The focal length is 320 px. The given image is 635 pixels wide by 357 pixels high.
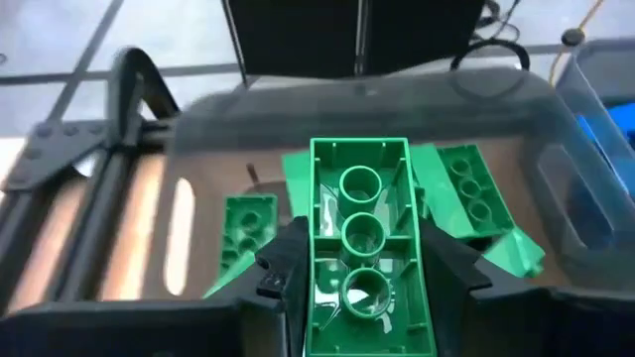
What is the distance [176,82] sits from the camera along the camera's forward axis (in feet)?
4.97

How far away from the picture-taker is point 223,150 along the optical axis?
0.22 m

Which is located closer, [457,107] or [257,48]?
[457,107]

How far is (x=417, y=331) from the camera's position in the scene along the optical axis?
3.11 inches

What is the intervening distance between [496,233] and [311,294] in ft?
0.40

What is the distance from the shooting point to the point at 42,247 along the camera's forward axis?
0.21 m

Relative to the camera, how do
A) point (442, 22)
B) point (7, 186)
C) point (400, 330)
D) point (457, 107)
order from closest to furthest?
point (400, 330) < point (457, 107) < point (7, 186) < point (442, 22)

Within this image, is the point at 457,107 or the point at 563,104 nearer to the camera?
the point at 563,104

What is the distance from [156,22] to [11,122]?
85.4 cm

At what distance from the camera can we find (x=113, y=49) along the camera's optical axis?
1.67m

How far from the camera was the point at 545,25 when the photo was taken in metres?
1.59

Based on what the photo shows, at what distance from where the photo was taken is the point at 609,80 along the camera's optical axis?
0.701ft

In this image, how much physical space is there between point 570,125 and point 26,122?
193.4 cm

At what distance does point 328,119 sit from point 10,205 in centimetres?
21.9

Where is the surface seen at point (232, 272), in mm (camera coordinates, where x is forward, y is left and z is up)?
(159, 43, -45)

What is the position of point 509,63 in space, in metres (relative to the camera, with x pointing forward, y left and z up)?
(1.376, -0.819, 0.509)

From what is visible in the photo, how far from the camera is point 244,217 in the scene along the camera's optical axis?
0.19 metres
